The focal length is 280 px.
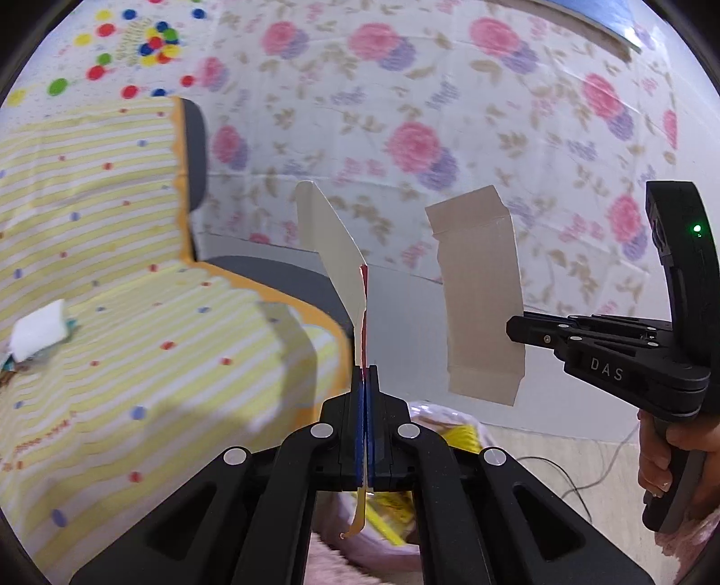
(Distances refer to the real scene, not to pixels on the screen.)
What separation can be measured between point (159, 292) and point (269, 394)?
0.280 m

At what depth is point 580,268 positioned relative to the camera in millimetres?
462

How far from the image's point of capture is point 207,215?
71.8 centimetres

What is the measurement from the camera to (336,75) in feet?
1.453

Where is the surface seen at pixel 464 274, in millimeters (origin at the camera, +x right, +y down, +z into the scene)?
(80, -25, 206)

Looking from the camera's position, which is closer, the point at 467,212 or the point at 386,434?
the point at 386,434

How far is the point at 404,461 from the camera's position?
68 millimetres

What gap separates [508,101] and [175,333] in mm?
661

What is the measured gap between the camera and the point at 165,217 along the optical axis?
0.386m

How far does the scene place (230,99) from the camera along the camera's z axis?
526 millimetres

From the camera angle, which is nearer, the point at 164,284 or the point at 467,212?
the point at 467,212

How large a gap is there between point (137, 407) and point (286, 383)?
0.139 metres

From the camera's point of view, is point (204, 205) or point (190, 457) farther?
point (204, 205)

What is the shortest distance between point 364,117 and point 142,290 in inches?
20.81

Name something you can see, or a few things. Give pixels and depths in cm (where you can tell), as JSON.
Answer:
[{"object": "white block", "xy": [38, 331]}, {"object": "pink bag", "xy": [392, 540], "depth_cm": 24.2}, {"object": "chair", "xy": [198, 153], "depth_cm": 40.4}, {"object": "plain card", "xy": [482, 293], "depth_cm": 19.7}, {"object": "thin cable", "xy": [575, 489]}, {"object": "flowered wall", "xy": [450, 113], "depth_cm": 42.2}]

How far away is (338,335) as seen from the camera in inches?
12.05

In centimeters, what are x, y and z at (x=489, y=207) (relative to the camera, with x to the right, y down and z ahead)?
(9.3, -7.2, 17.8)

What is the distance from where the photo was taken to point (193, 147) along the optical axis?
0.390 meters
